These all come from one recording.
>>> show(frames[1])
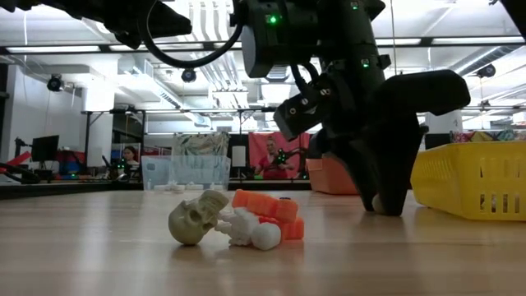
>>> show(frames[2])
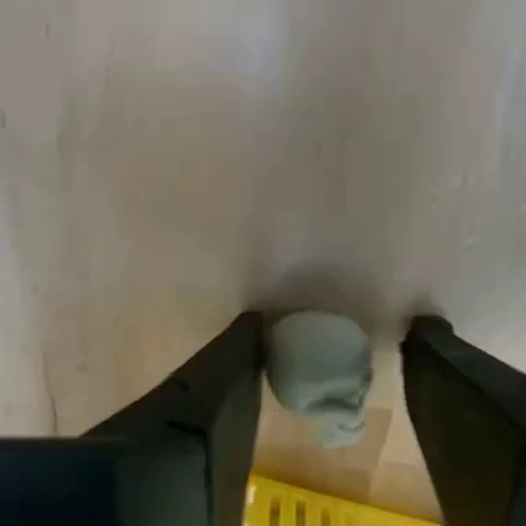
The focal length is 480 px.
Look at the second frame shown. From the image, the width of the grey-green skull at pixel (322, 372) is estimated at 2.1 cm.
